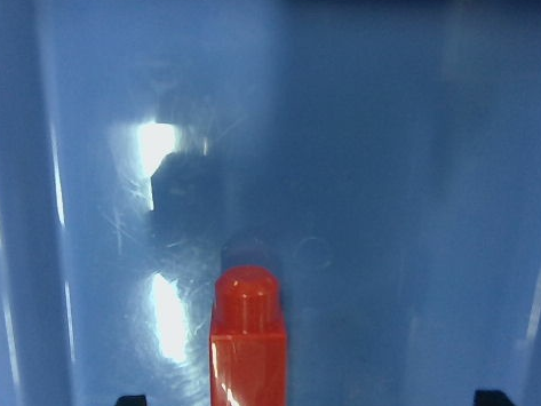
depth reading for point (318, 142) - 21.7 centimeters
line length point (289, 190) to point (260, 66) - 5.1 centimeters
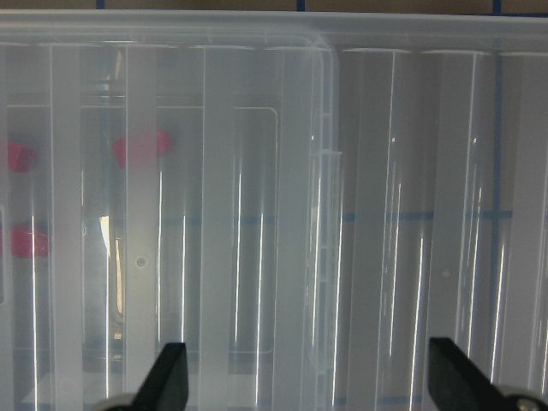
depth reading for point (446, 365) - 12.9 centimeters
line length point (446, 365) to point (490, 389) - 1.8 centimeters
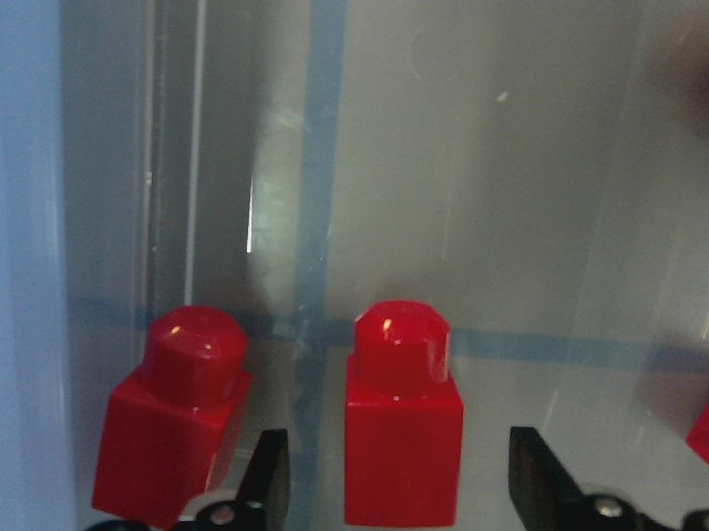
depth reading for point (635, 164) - 15.3 centimeters
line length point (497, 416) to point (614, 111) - 10.3 centimeters
